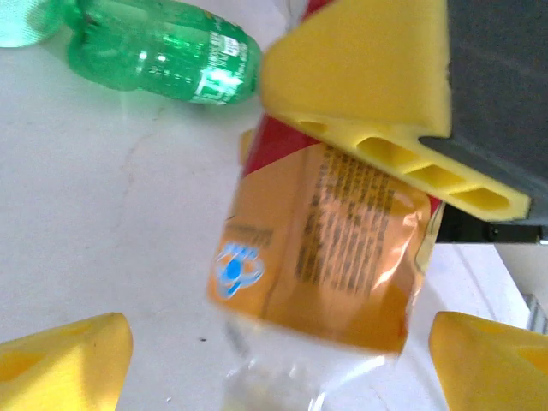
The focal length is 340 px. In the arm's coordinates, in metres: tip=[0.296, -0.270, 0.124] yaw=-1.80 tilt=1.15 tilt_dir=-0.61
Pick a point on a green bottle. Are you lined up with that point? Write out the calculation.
Green bottle: pixel (163, 51)
Where the gripper would land if lowered straight down: (280, 330)
Error right in the picture ~ -0.040 m
Error up in the picture ~ 0.156 m
Picture right, in the arm's axes = (cos(yaw), sin(yaw)) = (cos(-1.80), sin(-1.80)) = (-0.227, -0.974)
Picture up, in the arm's axes = (-sin(yaw), cos(yaw)) = (0.974, -0.227)
Move = error right * picture right + error up * picture up = -0.040 * (-0.227, -0.974) + 0.156 * (0.974, -0.227) = (0.161, 0.004) m
Target = tip + move = (0.296, -0.270) + (0.161, 0.004) = (0.457, -0.266) m
Distance to move = sqrt(0.161**2 + 0.004**2) = 0.161 m
Lined up (within 0.02 m)? 0.161 >= 0.02, so no
